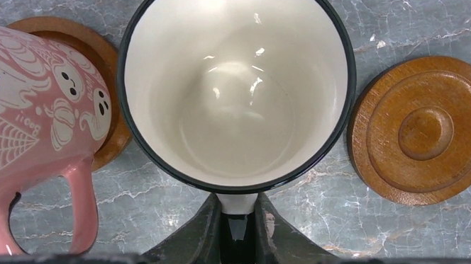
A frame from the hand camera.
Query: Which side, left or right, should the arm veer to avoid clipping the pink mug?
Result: right
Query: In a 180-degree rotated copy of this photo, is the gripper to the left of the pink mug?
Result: yes
